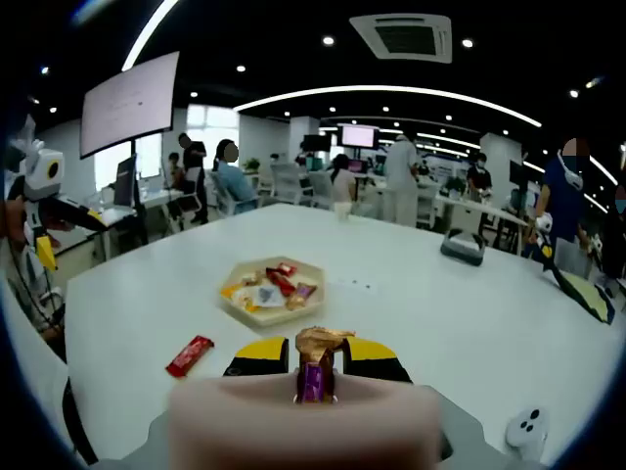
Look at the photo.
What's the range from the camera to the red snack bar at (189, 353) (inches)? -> Approximately 8.7 in
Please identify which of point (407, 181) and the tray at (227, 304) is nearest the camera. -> The tray at (227, 304)
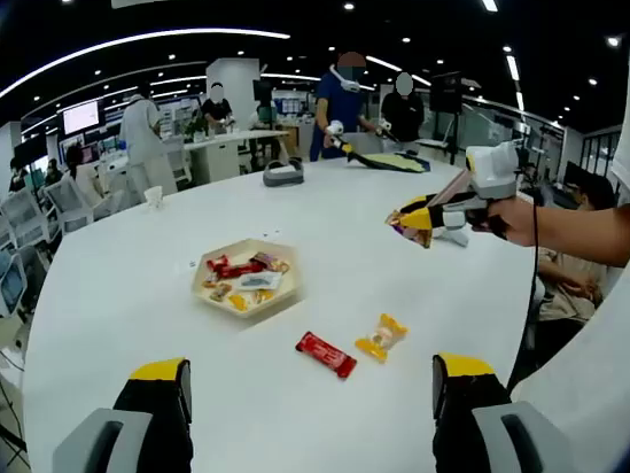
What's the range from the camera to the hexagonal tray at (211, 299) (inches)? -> Approximately 15.1 in
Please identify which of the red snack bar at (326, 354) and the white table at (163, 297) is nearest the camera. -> The red snack bar
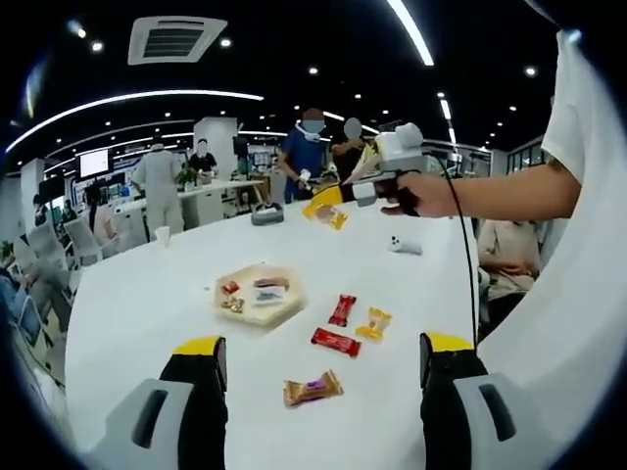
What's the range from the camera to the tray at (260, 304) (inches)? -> Approximately 16.2 in
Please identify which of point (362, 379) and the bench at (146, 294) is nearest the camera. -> Point (362, 379)
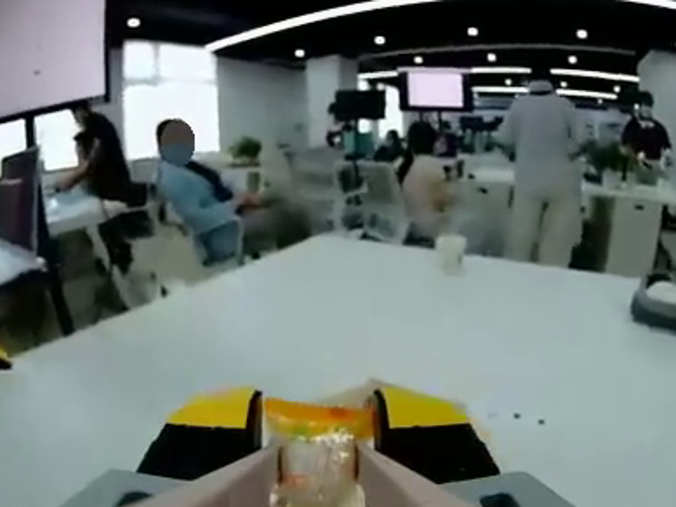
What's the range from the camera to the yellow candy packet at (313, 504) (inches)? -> Approximately 3.7 in
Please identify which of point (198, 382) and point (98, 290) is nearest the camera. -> Point (198, 382)
